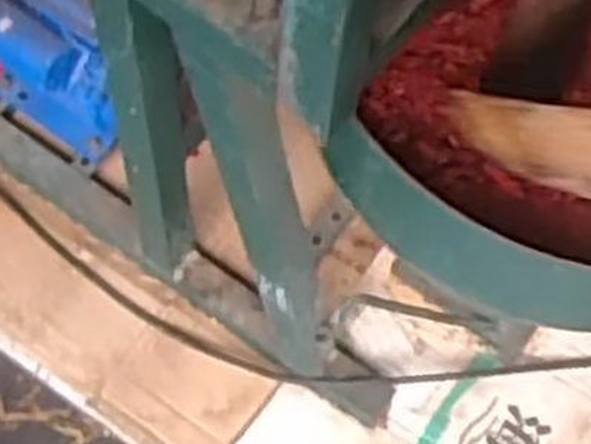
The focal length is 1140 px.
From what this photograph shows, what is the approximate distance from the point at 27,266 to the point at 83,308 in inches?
2.92

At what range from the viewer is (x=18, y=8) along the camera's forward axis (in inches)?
41.36

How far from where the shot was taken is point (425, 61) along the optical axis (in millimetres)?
922

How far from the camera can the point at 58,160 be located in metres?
1.197

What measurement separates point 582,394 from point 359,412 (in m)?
0.224

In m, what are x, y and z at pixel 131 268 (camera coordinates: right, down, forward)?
(-0.168, 0.048, 1.167)

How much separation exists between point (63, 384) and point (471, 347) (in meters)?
0.411

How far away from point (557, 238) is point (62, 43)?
47.7 centimetres

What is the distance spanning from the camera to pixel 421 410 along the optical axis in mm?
1111

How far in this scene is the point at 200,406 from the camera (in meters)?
1.116

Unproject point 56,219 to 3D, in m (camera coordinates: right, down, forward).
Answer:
(-0.247, -0.002, 1.181)

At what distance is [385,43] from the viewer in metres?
0.733

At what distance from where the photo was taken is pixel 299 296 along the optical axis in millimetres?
1026

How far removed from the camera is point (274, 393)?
3.638ft

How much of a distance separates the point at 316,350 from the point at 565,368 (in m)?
0.250

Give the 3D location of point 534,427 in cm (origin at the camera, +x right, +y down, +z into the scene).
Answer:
(23.5, 20.2, 111.2)

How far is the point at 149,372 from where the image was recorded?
113.2 centimetres

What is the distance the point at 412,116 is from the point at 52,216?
44.2 cm
